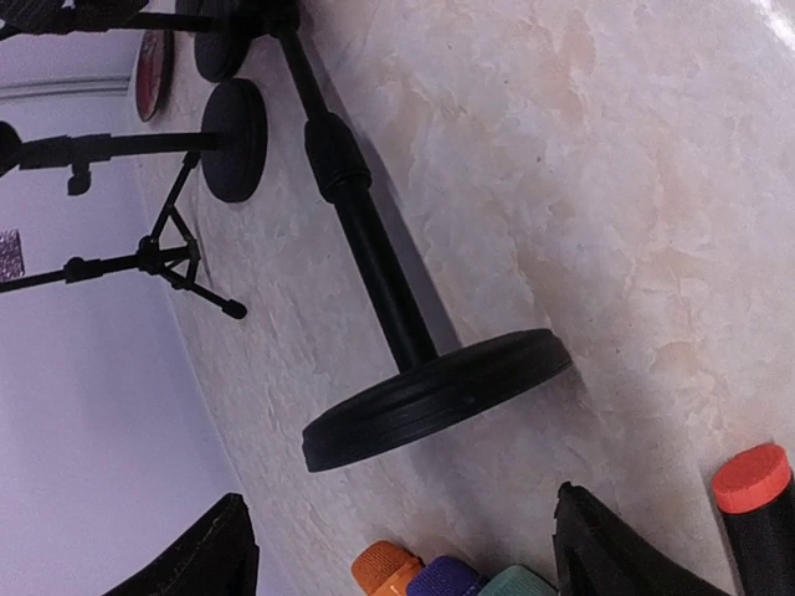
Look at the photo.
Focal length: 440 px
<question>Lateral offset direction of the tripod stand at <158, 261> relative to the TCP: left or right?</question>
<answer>The answer is left.</answer>
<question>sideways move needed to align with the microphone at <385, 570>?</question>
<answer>Maybe 10 mm left.</answer>
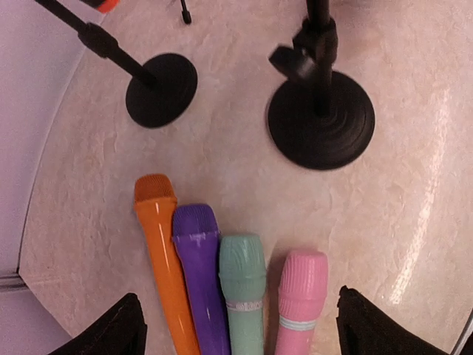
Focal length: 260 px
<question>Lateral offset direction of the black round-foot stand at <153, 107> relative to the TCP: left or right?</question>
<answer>The answer is left.</answer>
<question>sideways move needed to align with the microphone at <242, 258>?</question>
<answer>Maybe 3 mm right.</answer>
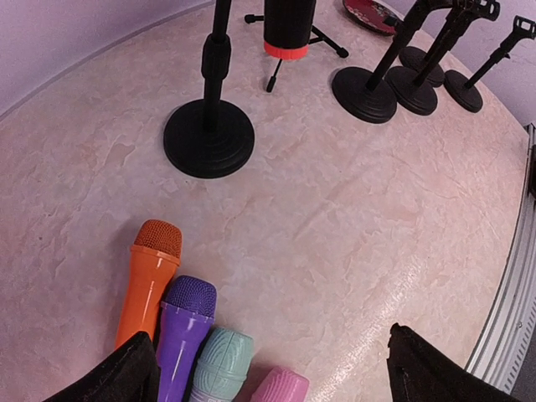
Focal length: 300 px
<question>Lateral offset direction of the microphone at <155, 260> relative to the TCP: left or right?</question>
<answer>The answer is left.</answer>
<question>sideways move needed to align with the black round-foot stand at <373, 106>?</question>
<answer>Maybe 157 mm right.</answer>
